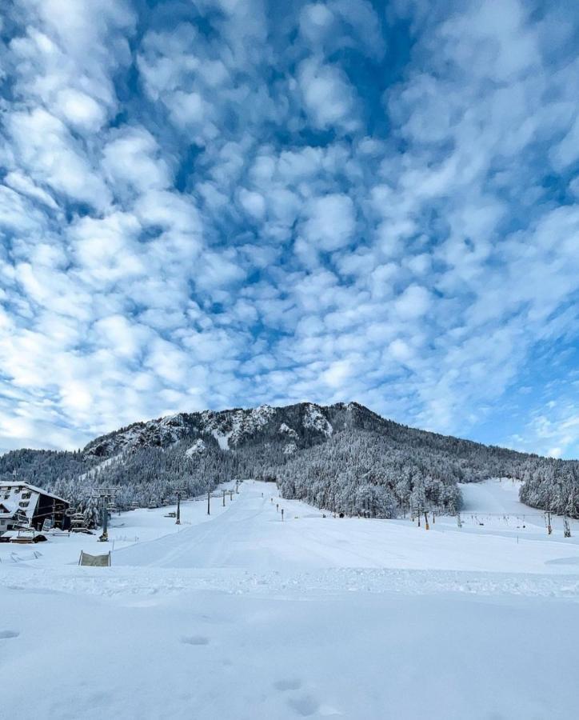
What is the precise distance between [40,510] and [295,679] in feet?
214

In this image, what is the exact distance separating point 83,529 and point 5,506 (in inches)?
644

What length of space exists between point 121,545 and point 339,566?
59.9 feet

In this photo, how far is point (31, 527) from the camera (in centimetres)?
5181

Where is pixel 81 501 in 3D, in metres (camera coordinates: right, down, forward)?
(-36.86, 25.07, 70.25)

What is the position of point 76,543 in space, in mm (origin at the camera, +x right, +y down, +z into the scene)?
(-17901, 15416, 33219)

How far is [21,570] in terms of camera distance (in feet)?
49.8

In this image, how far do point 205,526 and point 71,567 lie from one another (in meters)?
41.1

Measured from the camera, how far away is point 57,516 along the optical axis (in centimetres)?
6194

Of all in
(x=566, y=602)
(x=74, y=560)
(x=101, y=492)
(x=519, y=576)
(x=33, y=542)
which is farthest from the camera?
(x=101, y=492)

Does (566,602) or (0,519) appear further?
(0,519)

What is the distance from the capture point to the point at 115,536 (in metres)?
41.1

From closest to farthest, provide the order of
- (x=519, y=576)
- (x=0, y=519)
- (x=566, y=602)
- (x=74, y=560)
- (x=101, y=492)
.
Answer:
(x=566, y=602) < (x=519, y=576) < (x=74, y=560) < (x=101, y=492) < (x=0, y=519)

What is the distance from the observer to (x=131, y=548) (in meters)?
26.8

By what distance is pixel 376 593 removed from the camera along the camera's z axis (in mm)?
10383

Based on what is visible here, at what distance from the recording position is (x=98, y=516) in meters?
54.5

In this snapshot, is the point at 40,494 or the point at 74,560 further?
the point at 40,494

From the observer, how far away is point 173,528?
173 ft

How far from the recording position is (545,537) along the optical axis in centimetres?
4006

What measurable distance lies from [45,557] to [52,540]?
58.7 ft

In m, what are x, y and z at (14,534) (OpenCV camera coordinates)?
(-32.49, 20.67, 46.78)

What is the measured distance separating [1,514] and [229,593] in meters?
58.8

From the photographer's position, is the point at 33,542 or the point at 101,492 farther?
the point at 101,492
